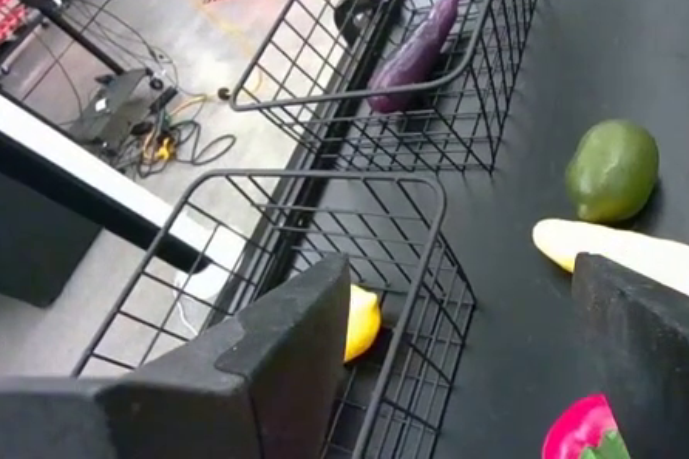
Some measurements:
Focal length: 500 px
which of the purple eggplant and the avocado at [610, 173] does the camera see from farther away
the purple eggplant
